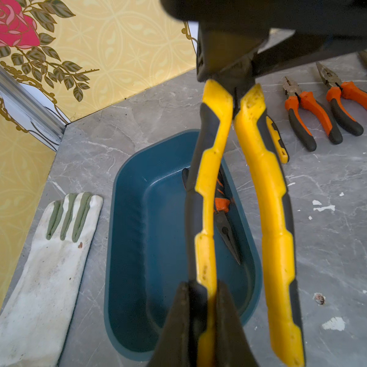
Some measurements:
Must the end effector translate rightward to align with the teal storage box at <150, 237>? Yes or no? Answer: no
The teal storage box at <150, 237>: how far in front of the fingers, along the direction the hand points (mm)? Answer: 175 mm
